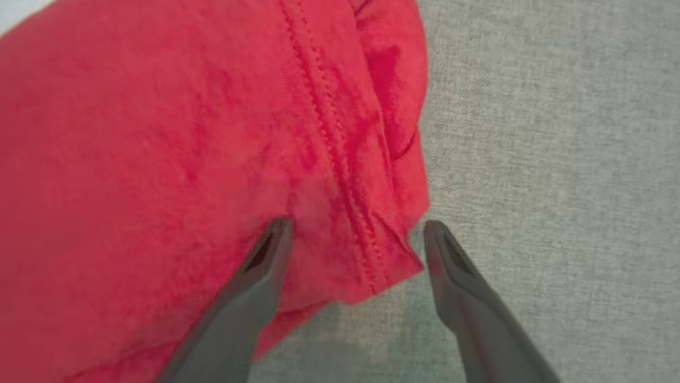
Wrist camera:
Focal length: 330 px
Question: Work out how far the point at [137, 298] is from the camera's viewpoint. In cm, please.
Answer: 9 cm.

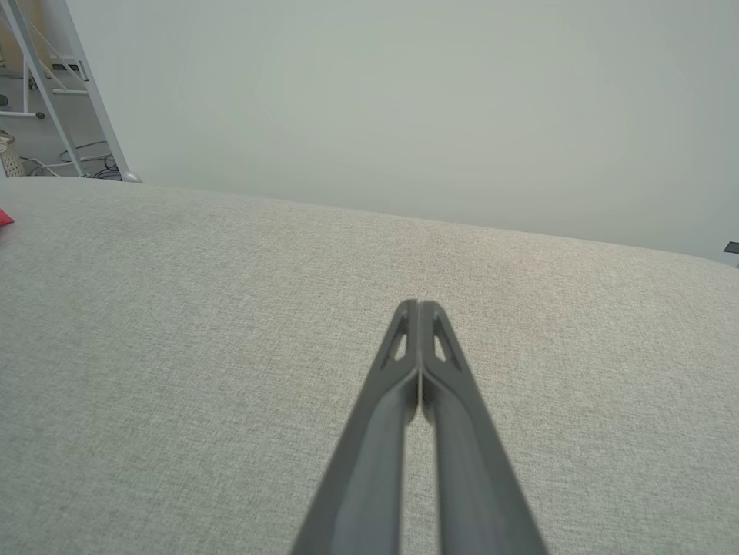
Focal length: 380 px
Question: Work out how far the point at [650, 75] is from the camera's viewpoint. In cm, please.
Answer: 46 cm.

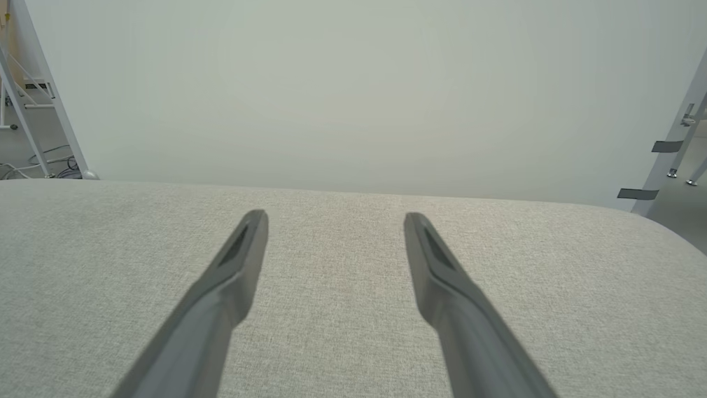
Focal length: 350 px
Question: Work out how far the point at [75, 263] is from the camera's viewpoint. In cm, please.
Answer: 31 cm.

